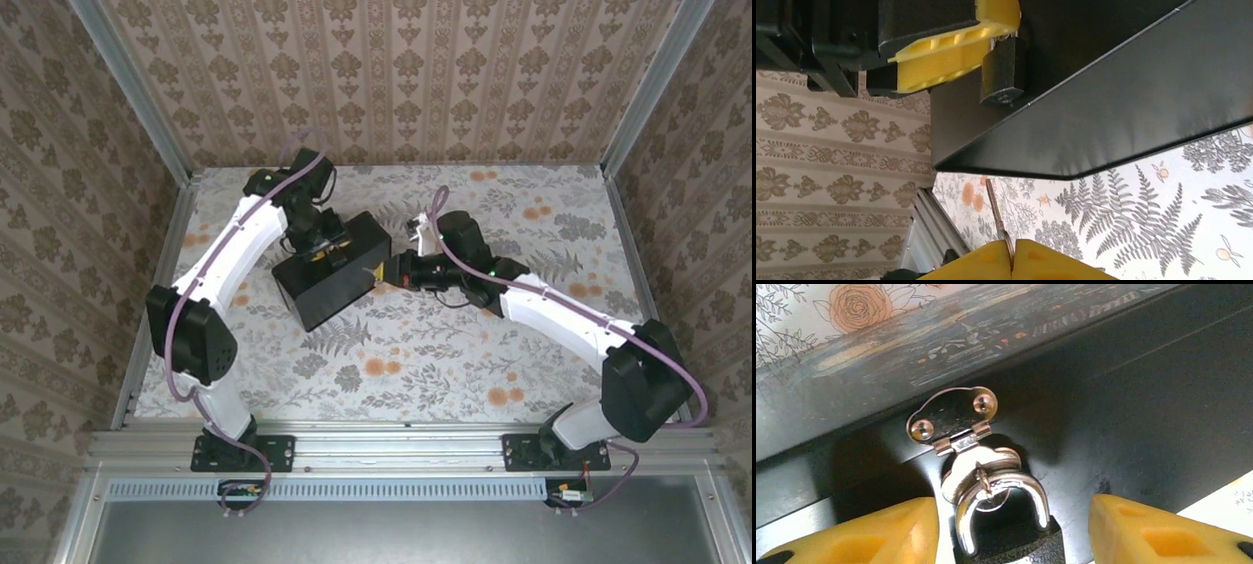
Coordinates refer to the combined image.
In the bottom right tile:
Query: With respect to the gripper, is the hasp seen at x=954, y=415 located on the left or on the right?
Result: left
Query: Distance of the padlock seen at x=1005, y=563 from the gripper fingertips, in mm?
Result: 15
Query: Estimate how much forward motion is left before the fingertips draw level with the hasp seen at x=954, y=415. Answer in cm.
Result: 0.6
